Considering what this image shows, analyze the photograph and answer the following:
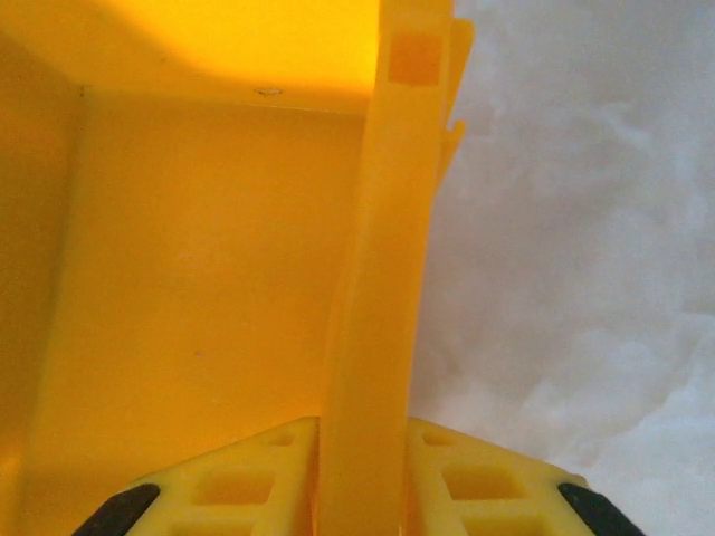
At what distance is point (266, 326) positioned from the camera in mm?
132

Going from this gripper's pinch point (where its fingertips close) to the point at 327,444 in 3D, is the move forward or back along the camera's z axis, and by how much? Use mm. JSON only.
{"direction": "back", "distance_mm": 34}

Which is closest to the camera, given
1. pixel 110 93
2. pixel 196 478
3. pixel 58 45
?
pixel 196 478

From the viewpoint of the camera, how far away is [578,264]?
0.130m

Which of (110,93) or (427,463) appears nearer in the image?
(427,463)

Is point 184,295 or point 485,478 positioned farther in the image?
point 184,295

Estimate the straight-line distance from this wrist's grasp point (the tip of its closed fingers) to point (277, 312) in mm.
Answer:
52

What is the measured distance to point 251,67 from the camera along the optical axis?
115 mm

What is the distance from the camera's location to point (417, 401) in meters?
0.131

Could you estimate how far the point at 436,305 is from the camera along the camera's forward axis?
0.434 feet

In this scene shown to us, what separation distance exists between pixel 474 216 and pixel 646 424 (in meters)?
0.078

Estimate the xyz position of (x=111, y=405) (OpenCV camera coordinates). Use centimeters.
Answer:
(-7.5, 4.0, 13.2)

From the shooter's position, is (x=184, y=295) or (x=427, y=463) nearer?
(x=427, y=463)

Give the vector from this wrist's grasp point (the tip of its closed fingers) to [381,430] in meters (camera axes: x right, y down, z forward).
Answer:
(0.003, -0.015, -0.036)

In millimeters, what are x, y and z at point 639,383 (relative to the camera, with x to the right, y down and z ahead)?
(82, 32, 127)

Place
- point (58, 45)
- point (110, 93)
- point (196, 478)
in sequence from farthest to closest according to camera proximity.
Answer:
point (110, 93) → point (58, 45) → point (196, 478)

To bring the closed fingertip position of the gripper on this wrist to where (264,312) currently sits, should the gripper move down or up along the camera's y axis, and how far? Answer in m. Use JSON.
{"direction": "up", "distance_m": 0.023}

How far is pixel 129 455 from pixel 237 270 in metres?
0.064

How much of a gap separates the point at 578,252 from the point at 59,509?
17.3 centimetres

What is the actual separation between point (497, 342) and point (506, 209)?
0.040 metres

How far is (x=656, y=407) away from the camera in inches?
4.95

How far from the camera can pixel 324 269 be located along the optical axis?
0.432 feet

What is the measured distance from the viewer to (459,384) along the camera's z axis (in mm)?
130

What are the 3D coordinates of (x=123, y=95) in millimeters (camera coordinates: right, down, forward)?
(-72, -55, 135)

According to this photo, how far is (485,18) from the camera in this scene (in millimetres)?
137

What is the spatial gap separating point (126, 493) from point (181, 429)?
7.4cm

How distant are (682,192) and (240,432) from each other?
0.150m
